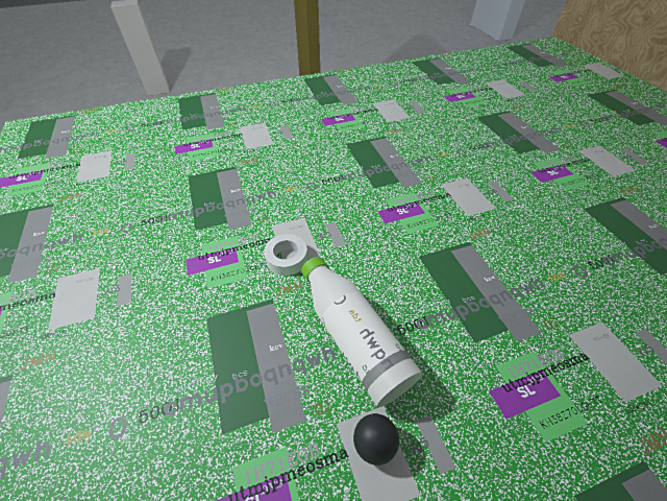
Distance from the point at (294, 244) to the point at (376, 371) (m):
0.203
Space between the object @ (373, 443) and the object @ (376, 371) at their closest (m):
0.006
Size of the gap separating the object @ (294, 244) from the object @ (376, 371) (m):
0.019
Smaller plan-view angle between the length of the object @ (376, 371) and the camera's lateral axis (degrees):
59
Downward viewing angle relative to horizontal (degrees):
50
